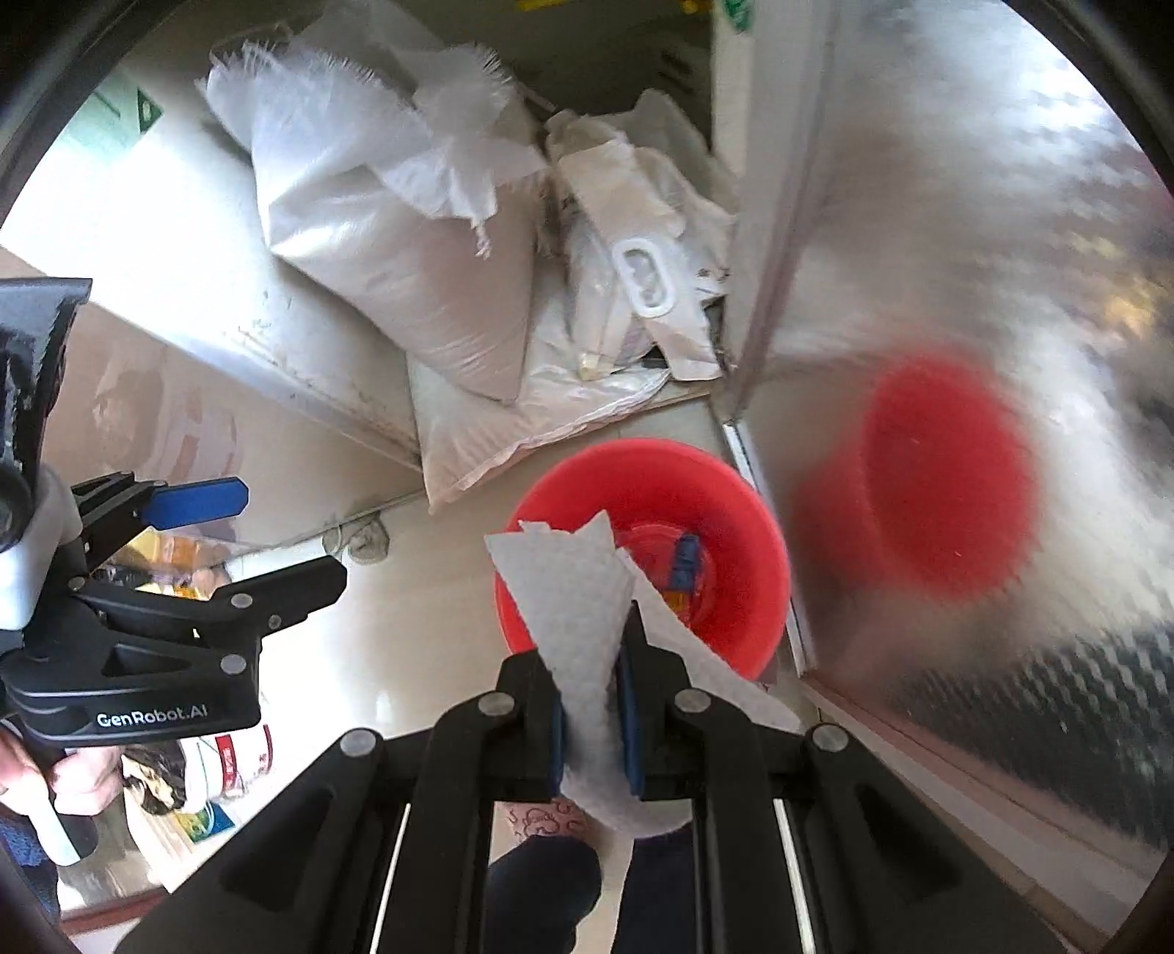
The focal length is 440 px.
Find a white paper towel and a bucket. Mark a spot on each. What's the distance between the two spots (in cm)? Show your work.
White paper towel: pixel (572, 588), depth: about 11.2 cm
Bucket: pixel (658, 492), depth: about 39.8 cm
Gap in the image plane: about 7.4 cm
Depth gap = 39.8 - 11.2 = 28.6 cm
Straight-line distance = sqrt(gap in the image plane^2 + depth gap^2) = sqrt(7.4^2 + 28.6^2) = 29.5 cm
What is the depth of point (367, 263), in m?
0.245
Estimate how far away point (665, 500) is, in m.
0.417
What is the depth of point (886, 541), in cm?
21.0
